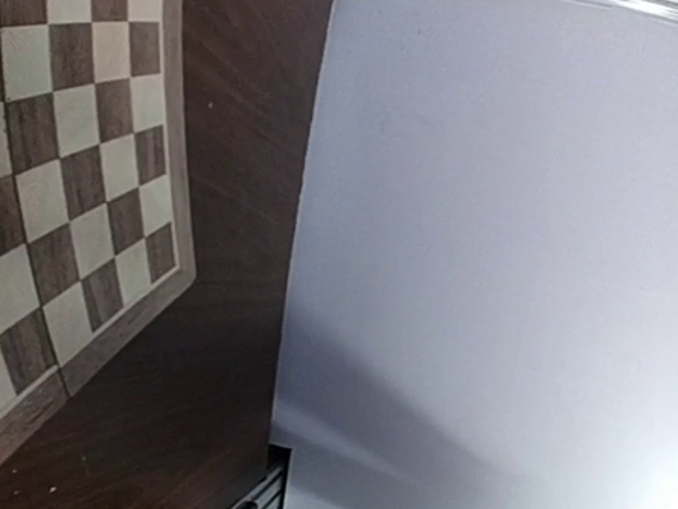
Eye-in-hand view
### distance camera point x=171, y=371
37.6 cm

### Looking at this photo, what's the depth of point x=182, y=302?
38.2 cm

### Give me the depth of point x=662, y=467.
55.8 cm

### nearer the camera? point x=217, y=361 or point x=99, y=86
point x=99, y=86

### depth from camera for point x=553, y=192
62.7 cm

### How far apart are point x=489, y=351 and point x=217, y=361 in real space, point to point?
35.3 cm

### How far does the camera sit from point x=489, y=351?
62.9 cm

